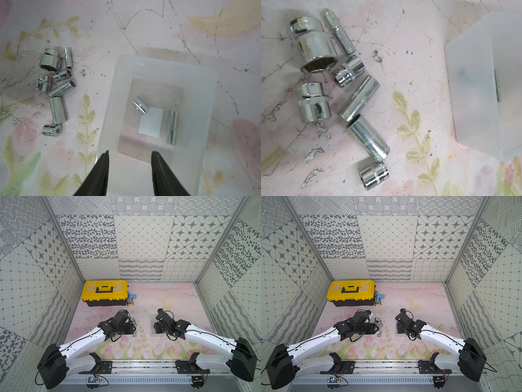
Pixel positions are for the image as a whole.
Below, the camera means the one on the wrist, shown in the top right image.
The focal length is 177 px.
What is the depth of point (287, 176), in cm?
15.4
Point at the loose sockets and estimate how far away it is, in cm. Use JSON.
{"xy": [359, 98], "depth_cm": 16.9}
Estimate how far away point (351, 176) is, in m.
0.181
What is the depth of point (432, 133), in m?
0.231
